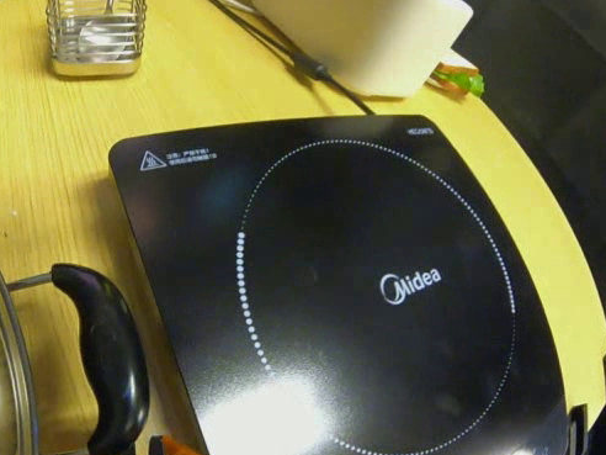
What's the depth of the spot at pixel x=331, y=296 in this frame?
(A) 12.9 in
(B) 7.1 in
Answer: B
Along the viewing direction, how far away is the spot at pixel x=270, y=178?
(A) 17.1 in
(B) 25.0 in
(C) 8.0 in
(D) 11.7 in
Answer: C
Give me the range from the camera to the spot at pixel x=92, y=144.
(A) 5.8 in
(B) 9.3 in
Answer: B
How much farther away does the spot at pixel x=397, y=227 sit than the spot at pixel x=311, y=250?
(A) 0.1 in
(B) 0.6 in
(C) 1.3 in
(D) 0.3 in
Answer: C
